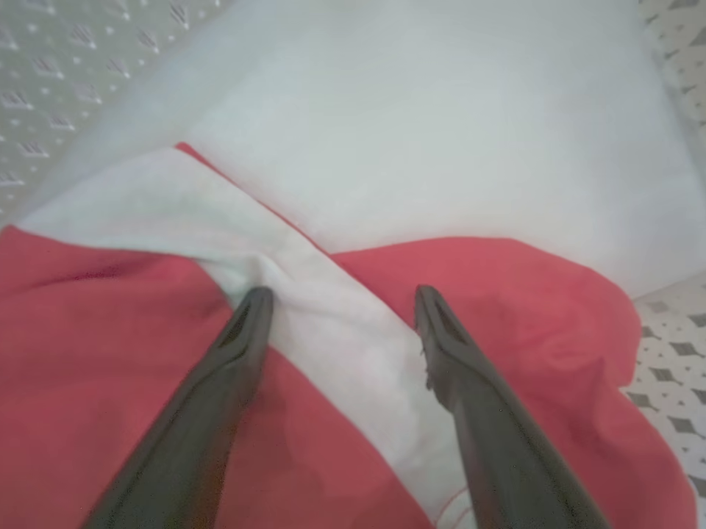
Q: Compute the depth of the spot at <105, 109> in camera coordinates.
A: 10 centimetres
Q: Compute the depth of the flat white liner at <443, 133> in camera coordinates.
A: 12 centimetres
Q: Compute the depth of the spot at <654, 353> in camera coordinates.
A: 14 centimetres
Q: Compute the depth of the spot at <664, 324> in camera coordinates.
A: 14 centimetres
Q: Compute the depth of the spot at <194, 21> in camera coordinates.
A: 9 centimetres
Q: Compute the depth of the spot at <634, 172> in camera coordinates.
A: 13 centimetres
